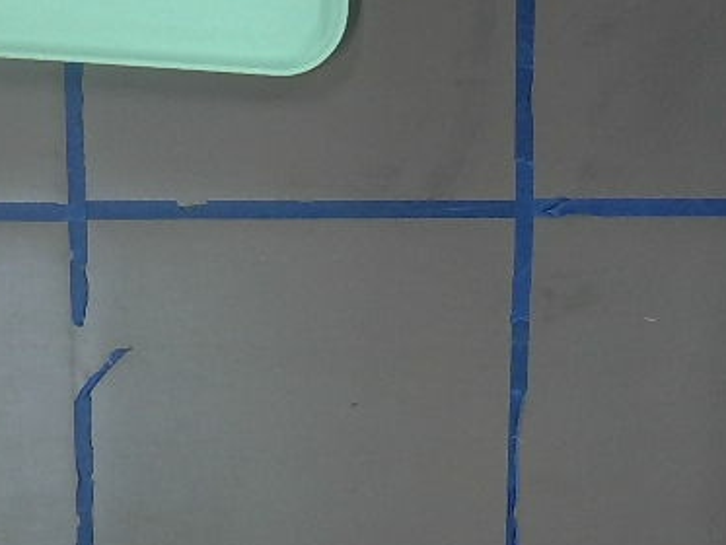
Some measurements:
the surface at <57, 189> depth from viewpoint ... 0.48m.
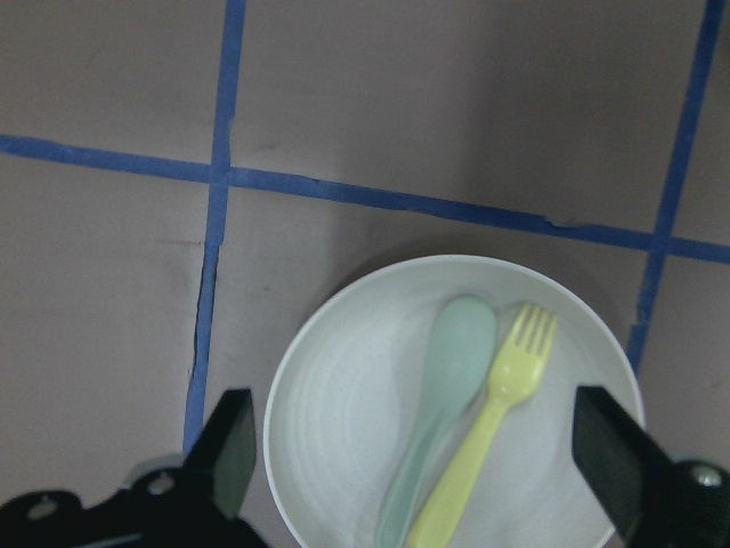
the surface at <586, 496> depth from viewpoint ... 0.30m.
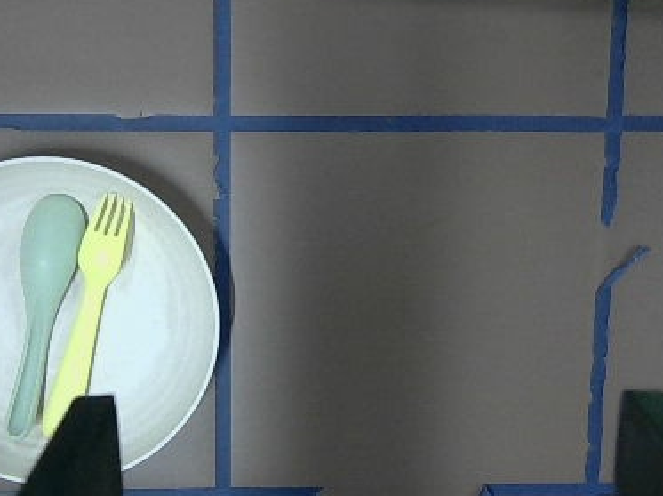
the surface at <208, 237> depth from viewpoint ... 0.50m.
